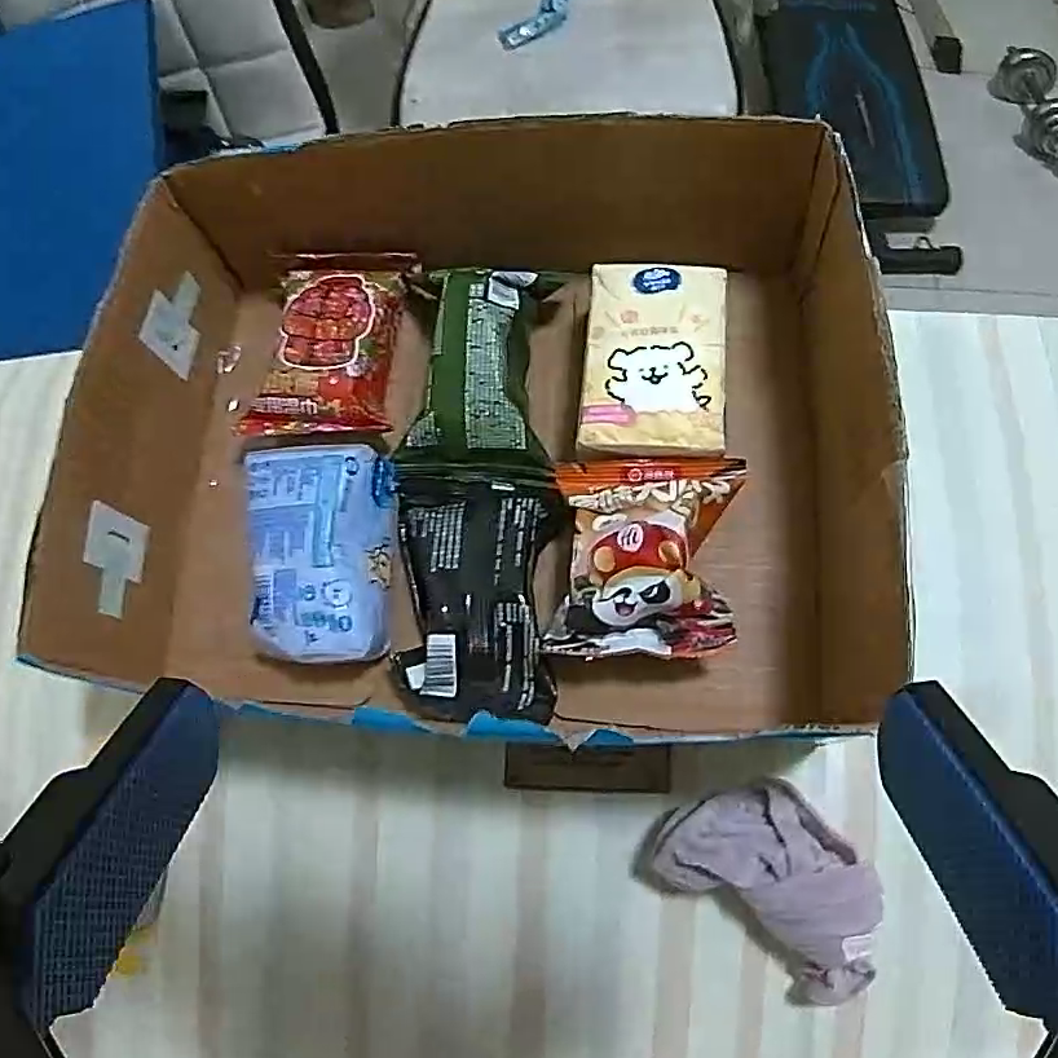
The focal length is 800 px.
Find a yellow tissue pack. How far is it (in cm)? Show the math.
Position in the image: (652, 357)
Edges: (584, 360), (725, 361)
Span in pixels = √((725 - 584)² + (361 - 360)²) = 141 px
Physical span ≈ 5.9 cm
Depth = focal length · physical span / span in pixels = 800 · 5.9 / 141 = 33.5 cm
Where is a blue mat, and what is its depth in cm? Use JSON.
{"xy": [49, 163], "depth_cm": 69.6}
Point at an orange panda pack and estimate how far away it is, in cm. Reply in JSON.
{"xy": [643, 574], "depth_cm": 29.8}
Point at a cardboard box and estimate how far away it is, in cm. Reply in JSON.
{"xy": [860, 409], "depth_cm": 28.2}
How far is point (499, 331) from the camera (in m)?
0.35
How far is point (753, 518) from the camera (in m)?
0.34
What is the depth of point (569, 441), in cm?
36.6
